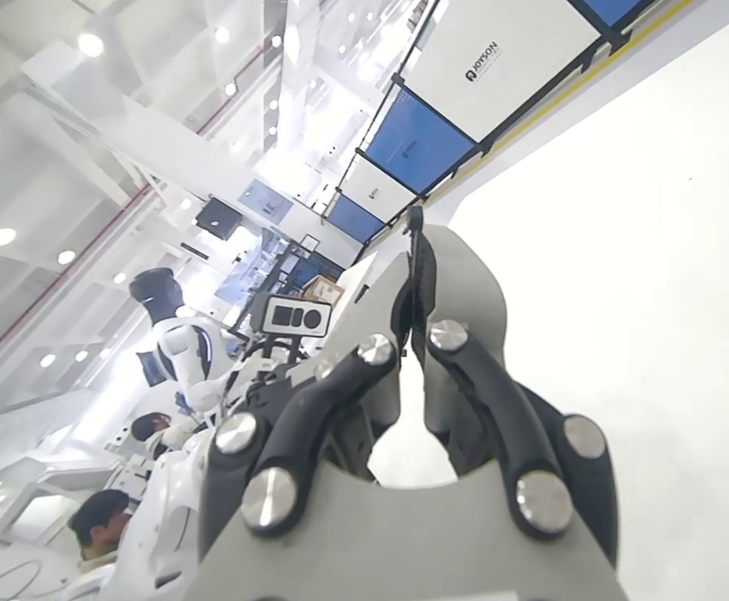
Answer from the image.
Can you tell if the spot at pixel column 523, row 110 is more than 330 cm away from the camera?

no

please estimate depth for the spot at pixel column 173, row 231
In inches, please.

297.8 in

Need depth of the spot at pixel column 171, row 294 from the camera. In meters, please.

1.871 m

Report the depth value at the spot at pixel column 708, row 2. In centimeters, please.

119.6 cm

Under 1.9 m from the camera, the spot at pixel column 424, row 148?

no

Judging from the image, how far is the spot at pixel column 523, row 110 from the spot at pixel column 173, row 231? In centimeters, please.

706.2 cm

